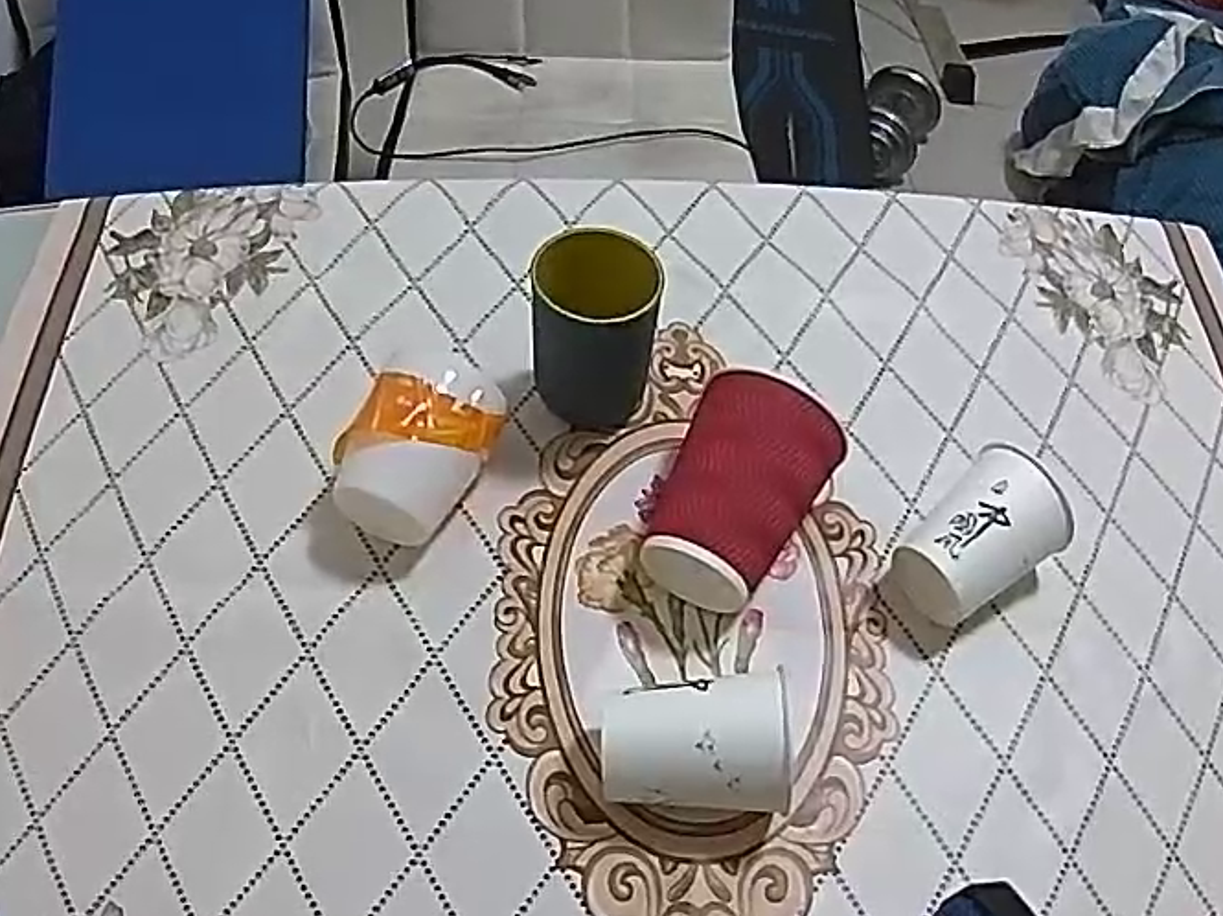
**If this photo were mirrored horizontally, would the orange-and-white cup at (418, 447) appear to the left or right of the plain white cup at (694, 742)?**
Right

**Zoomed in at the bottom of this image and scrolling up, which of the plain white cup at (694, 742) or the orange-and-white cup at (418, 447) comes into view first?**
The plain white cup

**If the image were wrongly displayed as its mirror image, which way would one look from the orange-and-white cup at (418, 447) to find the red ribbed cup at (740, 484), right or left?**
Left

